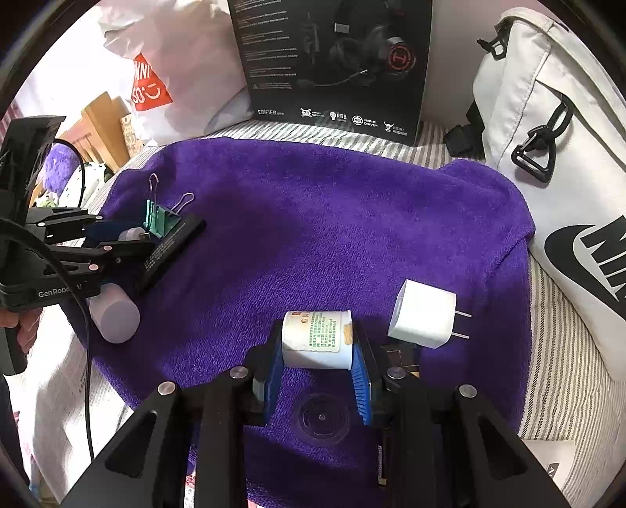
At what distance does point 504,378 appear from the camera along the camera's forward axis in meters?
0.085

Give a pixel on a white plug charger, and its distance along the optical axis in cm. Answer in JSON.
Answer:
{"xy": [425, 315], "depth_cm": 10.4}

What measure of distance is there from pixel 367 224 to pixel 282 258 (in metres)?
0.063

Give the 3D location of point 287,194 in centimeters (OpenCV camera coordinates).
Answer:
(-2.4, -5.6, 18.4)

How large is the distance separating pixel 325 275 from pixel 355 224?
0.044 m

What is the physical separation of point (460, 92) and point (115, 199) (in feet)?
1.322

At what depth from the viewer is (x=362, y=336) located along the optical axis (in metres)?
0.098

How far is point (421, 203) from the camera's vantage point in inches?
6.05

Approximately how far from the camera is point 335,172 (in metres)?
0.169

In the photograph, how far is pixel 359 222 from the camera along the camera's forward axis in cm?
16.5

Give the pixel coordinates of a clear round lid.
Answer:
(323, 418)

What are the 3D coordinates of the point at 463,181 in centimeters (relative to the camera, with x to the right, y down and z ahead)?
(10.1, -5.9, 13.8)

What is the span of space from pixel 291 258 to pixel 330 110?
7.29 inches

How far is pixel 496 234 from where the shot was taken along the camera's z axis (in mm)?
126

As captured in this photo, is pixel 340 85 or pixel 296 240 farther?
pixel 340 85

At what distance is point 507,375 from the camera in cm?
8.4

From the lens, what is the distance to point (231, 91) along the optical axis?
23.6 centimetres

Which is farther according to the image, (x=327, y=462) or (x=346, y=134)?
(x=346, y=134)

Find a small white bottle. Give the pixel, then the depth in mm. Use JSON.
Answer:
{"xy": [315, 336], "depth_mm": 101}

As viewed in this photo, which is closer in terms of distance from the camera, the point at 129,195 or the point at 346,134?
the point at 129,195
